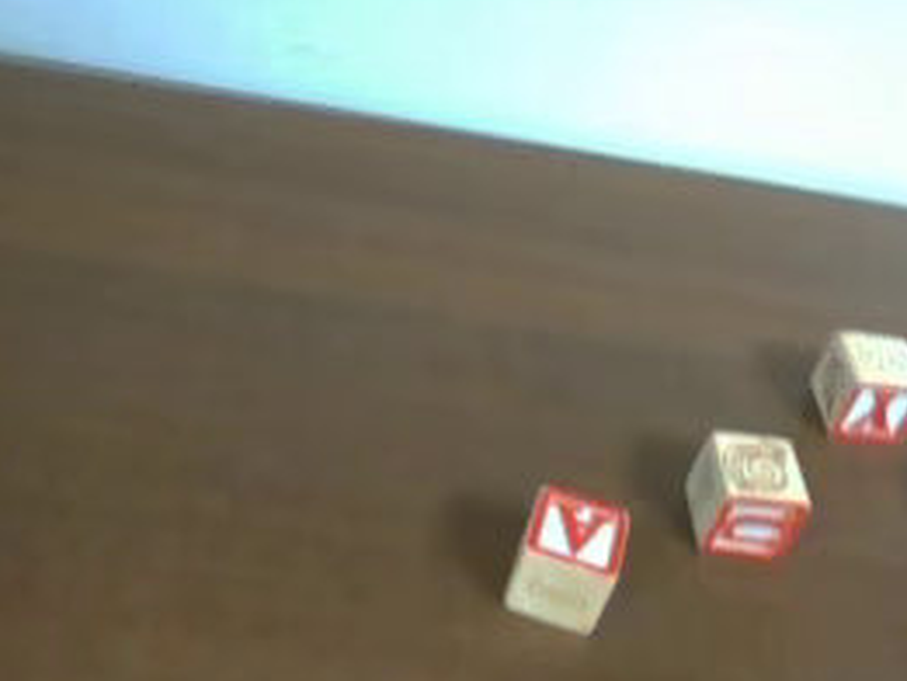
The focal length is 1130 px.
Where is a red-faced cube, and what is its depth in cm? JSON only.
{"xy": [873, 390], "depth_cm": 44.0}
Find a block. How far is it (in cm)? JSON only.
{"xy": [741, 488], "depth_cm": 38.5}
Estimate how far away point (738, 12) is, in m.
0.541
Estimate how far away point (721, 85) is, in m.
0.567
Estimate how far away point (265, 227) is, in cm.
50.6
